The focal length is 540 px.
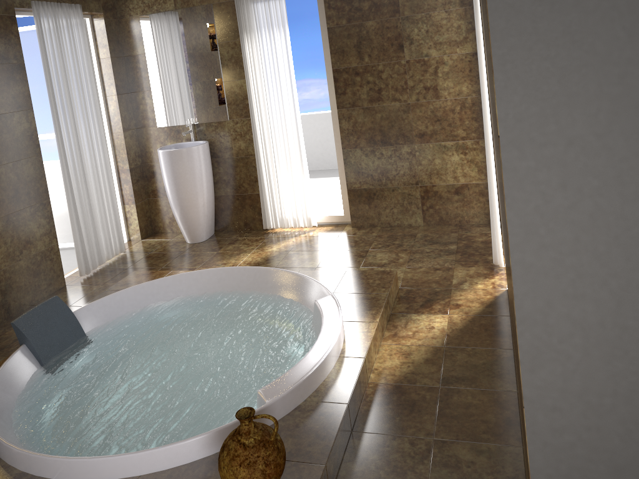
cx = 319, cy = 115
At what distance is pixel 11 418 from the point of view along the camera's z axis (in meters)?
2.47

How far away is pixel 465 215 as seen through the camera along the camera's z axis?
14.8 feet

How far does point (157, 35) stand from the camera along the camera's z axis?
5.10 meters

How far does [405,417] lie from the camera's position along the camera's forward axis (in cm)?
228

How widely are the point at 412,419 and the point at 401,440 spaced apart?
129mm

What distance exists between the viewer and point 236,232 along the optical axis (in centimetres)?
509

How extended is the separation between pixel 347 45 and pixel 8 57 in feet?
8.56

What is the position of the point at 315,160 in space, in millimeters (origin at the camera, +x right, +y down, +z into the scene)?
(-57, 634, 7586)

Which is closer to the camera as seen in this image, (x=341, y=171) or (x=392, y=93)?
(x=392, y=93)

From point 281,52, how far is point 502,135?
4163mm

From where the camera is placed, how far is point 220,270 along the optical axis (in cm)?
367

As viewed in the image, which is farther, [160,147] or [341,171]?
[160,147]

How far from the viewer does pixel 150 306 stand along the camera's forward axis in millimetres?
3489

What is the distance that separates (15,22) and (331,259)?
299 cm

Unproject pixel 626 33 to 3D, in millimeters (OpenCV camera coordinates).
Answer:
(343, -91, 603)

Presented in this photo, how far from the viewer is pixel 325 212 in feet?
17.9

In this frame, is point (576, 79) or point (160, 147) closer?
point (576, 79)

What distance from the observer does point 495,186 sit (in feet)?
11.6

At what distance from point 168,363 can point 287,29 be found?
9.37 feet

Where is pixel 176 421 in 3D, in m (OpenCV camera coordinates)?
(-0.62, 1.32, 2.32)

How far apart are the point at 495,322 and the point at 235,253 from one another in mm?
2308

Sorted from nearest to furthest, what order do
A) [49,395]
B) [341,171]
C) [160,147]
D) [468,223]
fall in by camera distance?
[49,395] < [468,223] < [341,171] < [160,147]

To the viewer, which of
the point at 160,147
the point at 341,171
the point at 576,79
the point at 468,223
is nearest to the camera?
the point at 576,79
